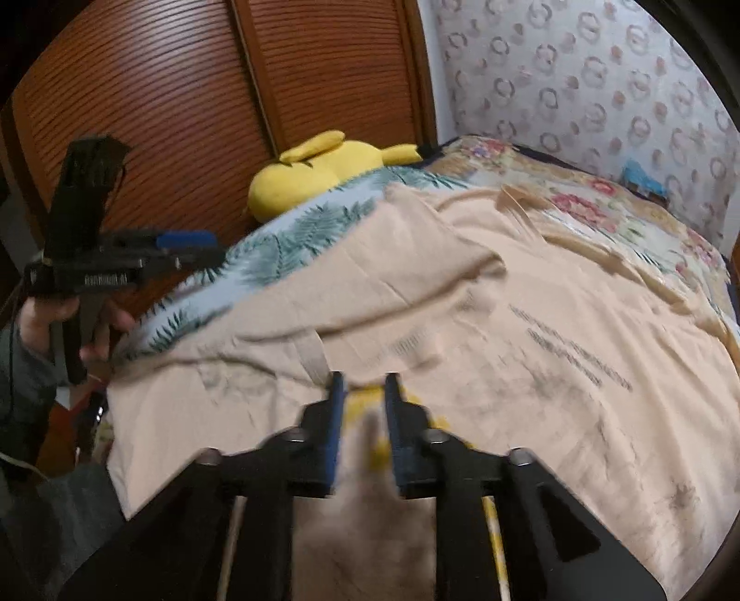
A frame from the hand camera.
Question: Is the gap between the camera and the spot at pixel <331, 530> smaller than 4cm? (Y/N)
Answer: N

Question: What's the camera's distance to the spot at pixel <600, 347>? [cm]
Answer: 13.5cm from the camera.

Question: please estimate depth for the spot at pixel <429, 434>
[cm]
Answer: The spot at pixel <429, 434> sits about 8.2cm away.

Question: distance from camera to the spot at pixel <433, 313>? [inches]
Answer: I'd estimate 7.3in.

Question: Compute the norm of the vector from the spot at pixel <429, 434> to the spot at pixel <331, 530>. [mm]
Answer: Around 79mm, point to point.

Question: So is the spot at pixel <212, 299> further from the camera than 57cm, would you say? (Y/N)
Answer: N

